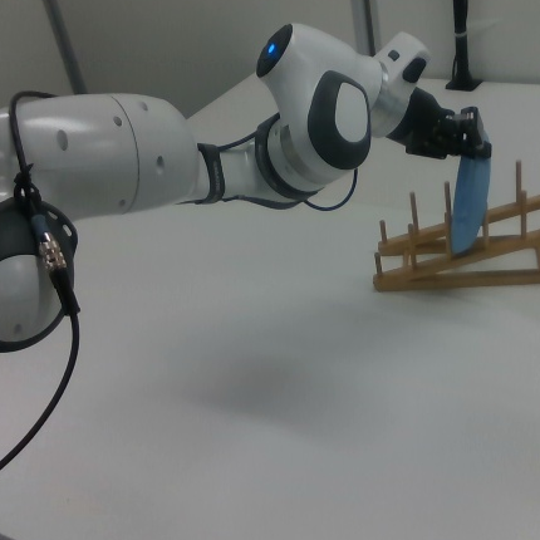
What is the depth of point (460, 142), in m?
1.011
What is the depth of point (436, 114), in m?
0.965
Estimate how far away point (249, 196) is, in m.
0.899
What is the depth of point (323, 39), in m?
0.863
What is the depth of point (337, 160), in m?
0.831
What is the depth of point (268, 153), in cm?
87.1
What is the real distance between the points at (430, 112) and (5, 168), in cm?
52.4
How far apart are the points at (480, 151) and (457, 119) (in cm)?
8.7
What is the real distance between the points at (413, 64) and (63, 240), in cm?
48.1
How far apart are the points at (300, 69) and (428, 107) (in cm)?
19.5
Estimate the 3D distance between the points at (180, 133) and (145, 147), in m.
0.041
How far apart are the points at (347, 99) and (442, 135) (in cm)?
19.9
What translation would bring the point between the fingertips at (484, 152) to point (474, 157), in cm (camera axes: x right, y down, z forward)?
-1.5, 0.8, -0.5
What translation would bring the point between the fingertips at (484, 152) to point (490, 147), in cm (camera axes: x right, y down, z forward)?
0.5, -0.4, -2.1
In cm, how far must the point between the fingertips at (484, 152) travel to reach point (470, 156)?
2.4
